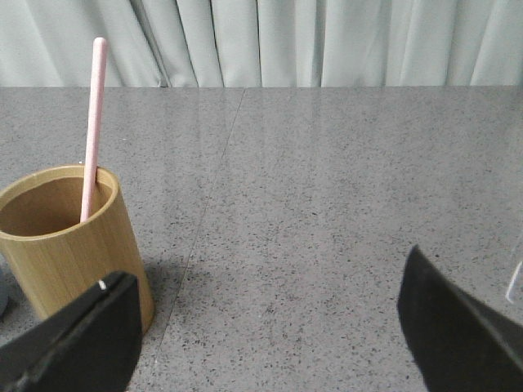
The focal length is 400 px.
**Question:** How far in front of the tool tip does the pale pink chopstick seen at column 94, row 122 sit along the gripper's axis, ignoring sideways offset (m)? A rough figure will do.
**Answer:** Around 0.17 meters forward.

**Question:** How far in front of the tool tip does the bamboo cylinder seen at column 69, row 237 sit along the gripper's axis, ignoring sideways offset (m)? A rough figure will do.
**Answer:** Around 0.12 meters forward.

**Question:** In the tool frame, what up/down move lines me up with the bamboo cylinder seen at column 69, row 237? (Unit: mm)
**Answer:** You'd move 42 millimeters down.

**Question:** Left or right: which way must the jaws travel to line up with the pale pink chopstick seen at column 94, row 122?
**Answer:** Left, as far as I can tell.

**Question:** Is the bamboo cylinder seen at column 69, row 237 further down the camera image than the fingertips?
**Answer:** No.

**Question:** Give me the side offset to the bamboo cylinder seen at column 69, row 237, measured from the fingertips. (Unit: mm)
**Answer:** That's 116 millimeters left.

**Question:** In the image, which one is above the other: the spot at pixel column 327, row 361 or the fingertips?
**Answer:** The fingertips appear above the spot at pixel column 327, row 361 in the image.

